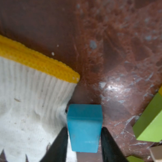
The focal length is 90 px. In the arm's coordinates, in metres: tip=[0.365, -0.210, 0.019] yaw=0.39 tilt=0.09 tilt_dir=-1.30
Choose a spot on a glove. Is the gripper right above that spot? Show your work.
Glove: pixel (4, 98)
Going straight down, the gripper lands at: (84, 132)
Error right in the image ≈ -0.063 m
Error up in the image ≈ 0.045 m
Image right, in the arm's axes = (cos(yaw), sin(yaw)) = (cos(0.39), sin(0.39)) = (0.925, 0.380)
Image up, in the arm's axes = (-sin(yaw), cos(yaw)) = (-0.380, 0.925)
Move = error right * image right + error up * image up = -0.063 * (0.925, 0.380) + 0.045 * (-0.380, 0.925) = (-0.075, 0.018) m
New position = tip + move = (0.365, -0.210) + (-0.075, 0.018) = (0.290, -0.192) m
Distance to move = sqrt((-0.075)^2 + 0.018^2) = 0.077 m
Lined up (within 0.02 m)? 0.077 >= 0.02, so no
